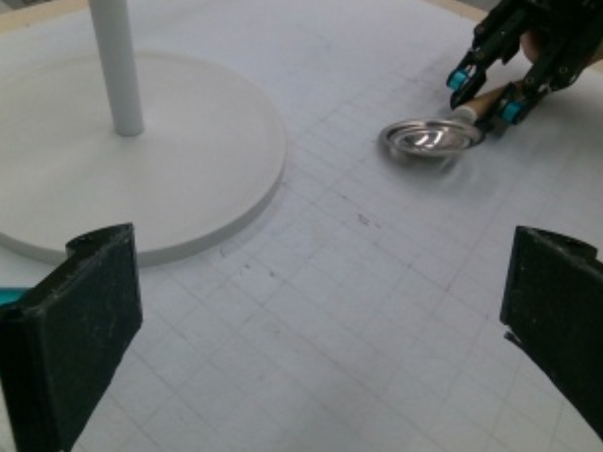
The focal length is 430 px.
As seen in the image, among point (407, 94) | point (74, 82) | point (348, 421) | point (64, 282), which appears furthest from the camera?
point (407, 94)

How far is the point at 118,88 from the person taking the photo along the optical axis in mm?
246

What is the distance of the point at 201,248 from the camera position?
0.234 m

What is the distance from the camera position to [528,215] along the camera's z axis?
304 mm

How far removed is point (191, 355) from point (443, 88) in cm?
33.5

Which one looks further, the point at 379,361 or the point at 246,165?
the point at 246,165

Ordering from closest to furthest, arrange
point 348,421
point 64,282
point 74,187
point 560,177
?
point 64,282 < point 348,421 < point 74,187 < point 560,177

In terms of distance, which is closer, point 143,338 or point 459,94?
point 143,338

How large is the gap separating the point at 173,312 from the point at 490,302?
174 mm

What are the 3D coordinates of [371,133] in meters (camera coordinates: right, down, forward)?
(0.054, -0.072, 0.337)

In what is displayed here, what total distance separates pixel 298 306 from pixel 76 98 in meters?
0.214

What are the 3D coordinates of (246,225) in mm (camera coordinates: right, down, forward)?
(-33, -1, 253)

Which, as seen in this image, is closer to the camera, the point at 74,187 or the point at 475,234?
the point at 74,187

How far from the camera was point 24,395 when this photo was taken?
6.1 cm

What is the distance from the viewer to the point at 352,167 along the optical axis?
0.306m

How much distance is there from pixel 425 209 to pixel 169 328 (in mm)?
180

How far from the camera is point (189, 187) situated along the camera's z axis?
9.97 inches

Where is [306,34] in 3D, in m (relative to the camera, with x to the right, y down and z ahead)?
(0.004, -0.194, 0.433)

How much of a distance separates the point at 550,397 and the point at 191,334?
6.95 inches

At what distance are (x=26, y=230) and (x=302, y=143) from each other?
0.186m

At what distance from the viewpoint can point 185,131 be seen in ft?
0.935

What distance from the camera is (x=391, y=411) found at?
0.196m

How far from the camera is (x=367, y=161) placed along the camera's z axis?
314mm
